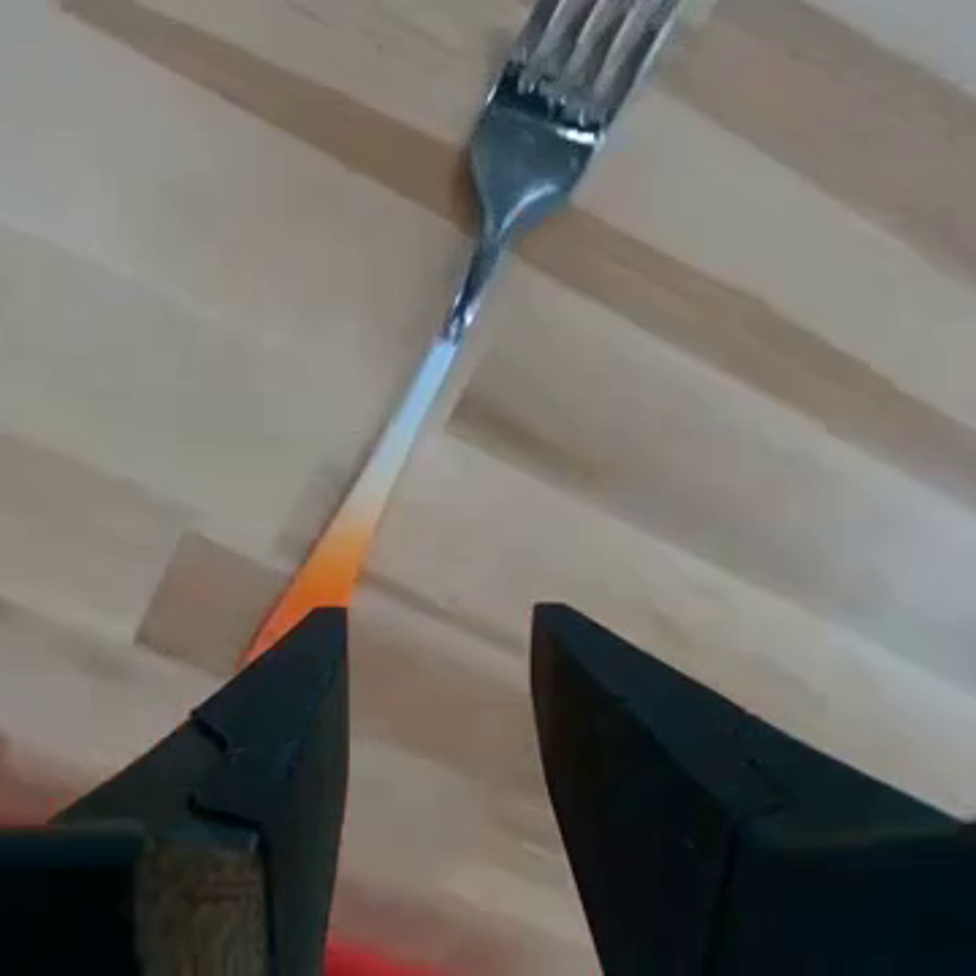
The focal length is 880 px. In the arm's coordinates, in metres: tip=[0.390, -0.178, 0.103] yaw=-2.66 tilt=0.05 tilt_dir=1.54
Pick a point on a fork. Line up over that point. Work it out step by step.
Fork: pixel (586, 44)
Going straight down, the gripper lands at: (418, 391)
Offset right in the image ≈ 0.032 m
Offset up in the image ≈ 0.074 m
Image right, in the arm's axes = (cos(yaw), sin(yaw)) = (cos(-2.66), sin(-2.66)) = (-0.886, -0.463)
Image up, in the arm's axes = (-sin(yaw), cos(yaw)) = (0.463, -0.886)
Move = offset right * image right + offset up * image up = 0.032 * (-0.886, -0.463) + 0.074 * (0.463, -0.886) = (0.006, -0.080) m
New position = tip + move = (0.390, -0.178) + (0.006, -0.080) = (0.396, -0.258) m
Length of the move = sqrt(0.006^2 + (-0.080)^2) = 0.080 m
Already lined up (within 0.02 m)? 0.080 >= 0.02, so no
